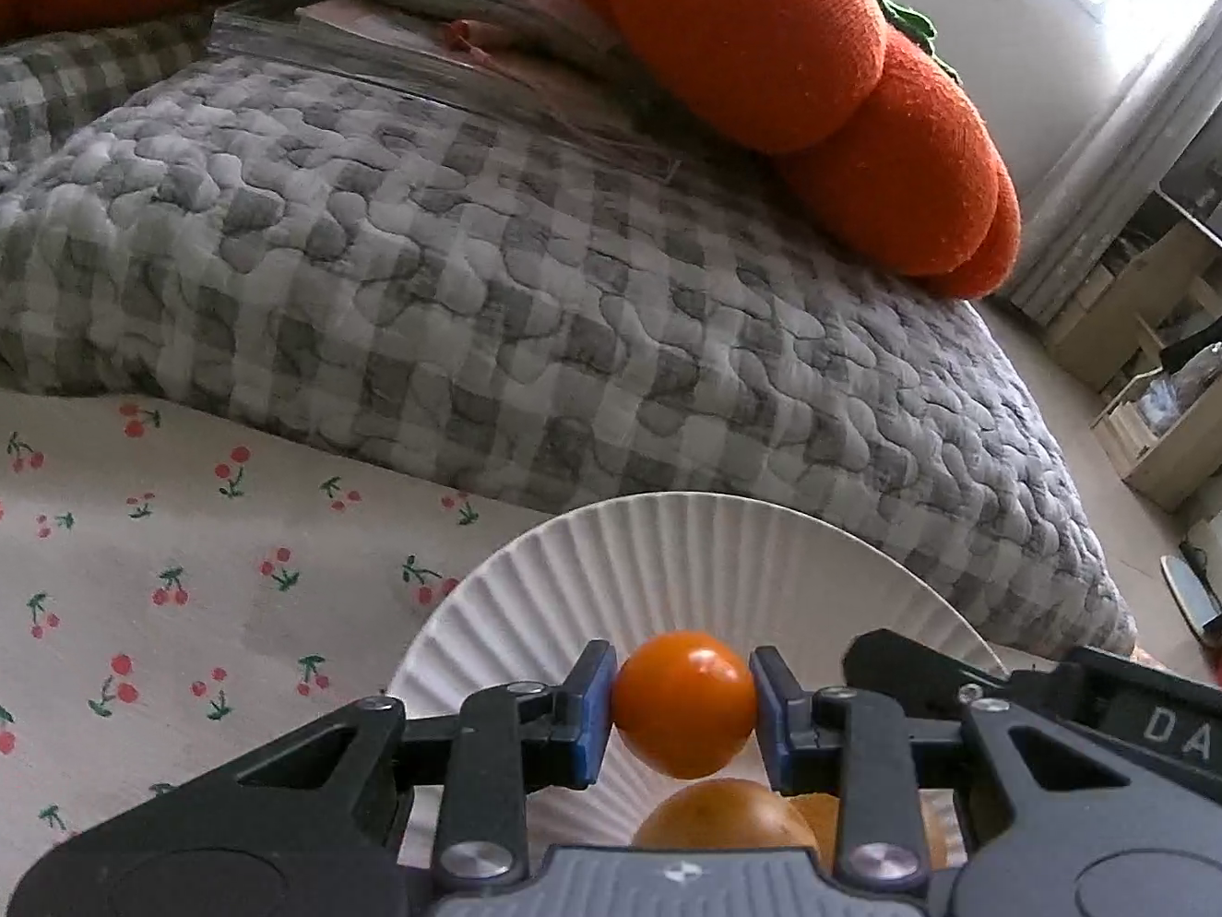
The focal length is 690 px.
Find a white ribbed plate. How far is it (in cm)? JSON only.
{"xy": [633, 568], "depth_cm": 18.8}
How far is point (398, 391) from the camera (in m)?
0.199
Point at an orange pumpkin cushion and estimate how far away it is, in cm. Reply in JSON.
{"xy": [750, 18], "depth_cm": 22.9}
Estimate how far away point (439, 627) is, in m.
0.143
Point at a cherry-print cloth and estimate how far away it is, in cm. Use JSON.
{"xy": [182, 585], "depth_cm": 15.4}
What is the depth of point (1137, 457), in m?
1.605
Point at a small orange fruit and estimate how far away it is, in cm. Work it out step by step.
Pixel: (683, 701)
Endpoints: (628, 657), (741, 748)
Size in pixels = √((741 − 628)² + (748 − 657)²) = 145 px
True size ≈ 2.9 cm
Distance = focal length × true size / size in pixels = 690 × 2.9 / 145 = 13.8 cm
